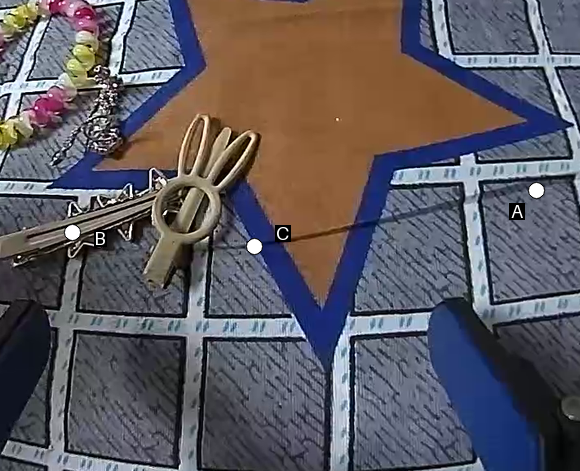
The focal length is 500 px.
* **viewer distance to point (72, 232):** 14.0 centimetres
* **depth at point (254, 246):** 14.2 centimetres
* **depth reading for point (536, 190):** 14.1 centimetres
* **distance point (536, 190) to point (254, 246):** 8.7 centimetres
